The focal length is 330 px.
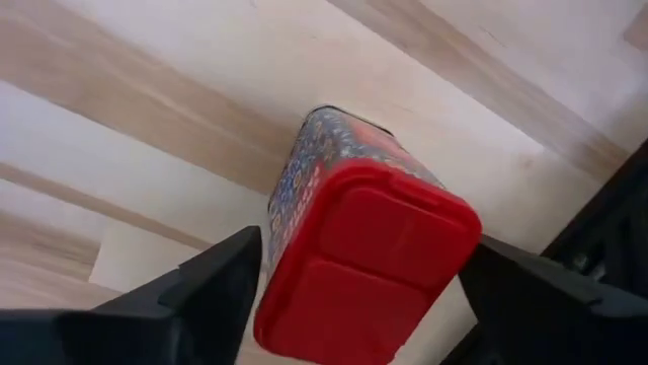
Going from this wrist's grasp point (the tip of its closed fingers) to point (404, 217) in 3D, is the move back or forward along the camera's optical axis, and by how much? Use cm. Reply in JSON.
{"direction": "back", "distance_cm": 2.8}

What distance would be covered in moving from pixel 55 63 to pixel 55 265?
103 millimetres

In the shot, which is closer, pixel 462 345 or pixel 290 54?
pixel 290 54

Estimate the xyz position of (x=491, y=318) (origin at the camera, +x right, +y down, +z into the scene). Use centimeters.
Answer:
(4.3, 3.5, 8.6)

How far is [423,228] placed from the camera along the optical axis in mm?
83

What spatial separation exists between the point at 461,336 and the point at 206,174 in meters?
0.215

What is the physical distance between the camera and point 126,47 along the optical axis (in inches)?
5.21

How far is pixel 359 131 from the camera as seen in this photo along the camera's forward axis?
4.81 inches

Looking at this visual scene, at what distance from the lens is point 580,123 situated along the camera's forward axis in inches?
7.12

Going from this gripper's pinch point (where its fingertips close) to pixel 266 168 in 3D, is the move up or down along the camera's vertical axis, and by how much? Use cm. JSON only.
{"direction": "up", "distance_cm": 2.6}

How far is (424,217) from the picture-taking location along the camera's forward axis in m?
0.082

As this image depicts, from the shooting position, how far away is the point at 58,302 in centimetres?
17.9

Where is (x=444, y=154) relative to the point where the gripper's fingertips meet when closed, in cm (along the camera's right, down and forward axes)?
(5.3, -3.4, 6.7)

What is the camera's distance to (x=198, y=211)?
0.168 m

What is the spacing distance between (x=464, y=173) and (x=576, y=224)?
3.47 inches

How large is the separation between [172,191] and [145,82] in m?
0.052

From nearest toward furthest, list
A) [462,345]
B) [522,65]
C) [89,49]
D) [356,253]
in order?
[356,253]
[89,49]
[522,65]
[462,345]

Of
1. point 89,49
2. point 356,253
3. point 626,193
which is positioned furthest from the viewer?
point 626,193

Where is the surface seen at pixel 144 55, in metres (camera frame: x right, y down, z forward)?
(-0.076, -0.053, 0.135)

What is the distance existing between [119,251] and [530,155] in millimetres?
231

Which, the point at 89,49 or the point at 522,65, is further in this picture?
the point at 522,65

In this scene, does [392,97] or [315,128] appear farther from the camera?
[392,97]

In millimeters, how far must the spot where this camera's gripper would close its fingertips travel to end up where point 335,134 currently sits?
37

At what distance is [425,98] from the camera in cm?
16.1

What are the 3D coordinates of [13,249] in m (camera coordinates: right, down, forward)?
(-0.156, 0.032, 0.162)

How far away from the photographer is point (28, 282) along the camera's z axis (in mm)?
170

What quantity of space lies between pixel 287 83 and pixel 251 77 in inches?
0.62
